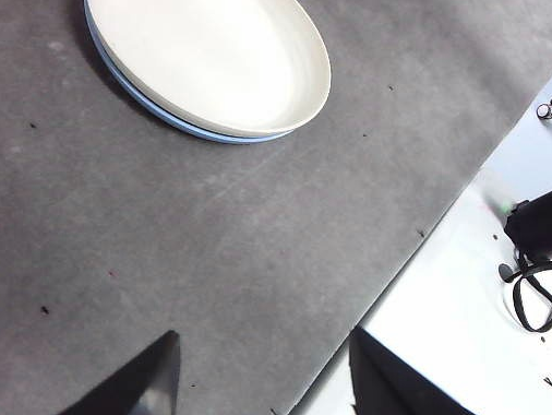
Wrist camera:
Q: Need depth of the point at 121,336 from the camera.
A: about 29.6 centimeters
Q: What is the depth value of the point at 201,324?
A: about 32.3 centimeters
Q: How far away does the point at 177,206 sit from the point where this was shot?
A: about 34.8 centimeters
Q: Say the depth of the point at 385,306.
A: about 40.5 centimeters
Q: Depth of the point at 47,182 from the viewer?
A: about 31.0 centimeters
